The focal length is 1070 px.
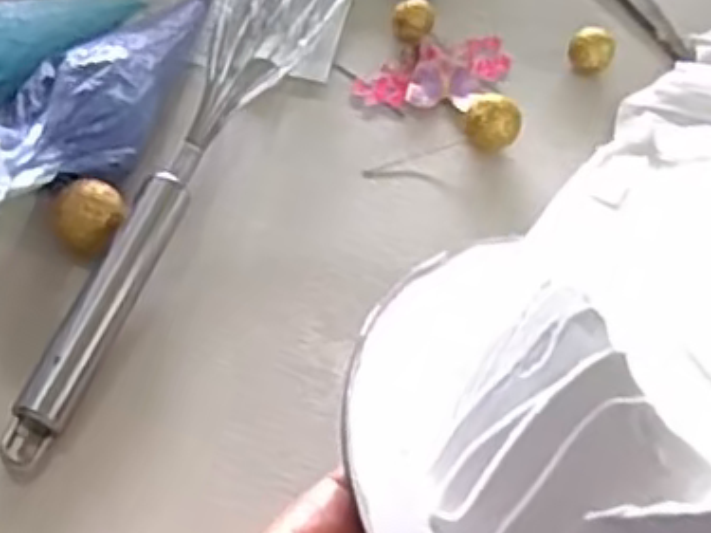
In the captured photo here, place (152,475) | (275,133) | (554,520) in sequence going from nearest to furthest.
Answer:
(554,520) → (152,475) → (275,133)

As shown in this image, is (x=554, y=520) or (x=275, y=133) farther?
(x=275, y=133)

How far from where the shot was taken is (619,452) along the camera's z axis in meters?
0.24

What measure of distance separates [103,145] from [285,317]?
0.09 m

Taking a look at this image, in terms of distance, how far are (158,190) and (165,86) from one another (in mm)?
68

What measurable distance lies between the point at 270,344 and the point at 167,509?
2.88 inches

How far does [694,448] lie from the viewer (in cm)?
23.2

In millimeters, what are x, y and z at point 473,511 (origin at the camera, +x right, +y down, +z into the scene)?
(28, 62, 282)

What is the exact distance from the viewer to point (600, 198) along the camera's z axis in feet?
0.93

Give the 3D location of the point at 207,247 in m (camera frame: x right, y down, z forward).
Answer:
(-0.057, -0.007, 0.406)

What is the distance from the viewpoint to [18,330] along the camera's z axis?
0.37m

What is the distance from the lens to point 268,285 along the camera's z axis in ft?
1.31

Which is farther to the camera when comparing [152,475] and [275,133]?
[275,133]

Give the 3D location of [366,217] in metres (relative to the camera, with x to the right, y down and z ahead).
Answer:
(0.003, -0.020, 0.430)

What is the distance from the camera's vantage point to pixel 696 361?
25.0 cm

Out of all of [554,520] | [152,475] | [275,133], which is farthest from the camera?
[275,133]

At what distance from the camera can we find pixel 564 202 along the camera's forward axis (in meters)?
0.29

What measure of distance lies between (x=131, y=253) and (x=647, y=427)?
19.7 centimetres

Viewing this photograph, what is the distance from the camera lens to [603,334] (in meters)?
0.24

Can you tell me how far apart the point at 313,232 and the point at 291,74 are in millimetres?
85

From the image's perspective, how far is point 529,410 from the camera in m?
0.26

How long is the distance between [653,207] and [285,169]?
0.19m
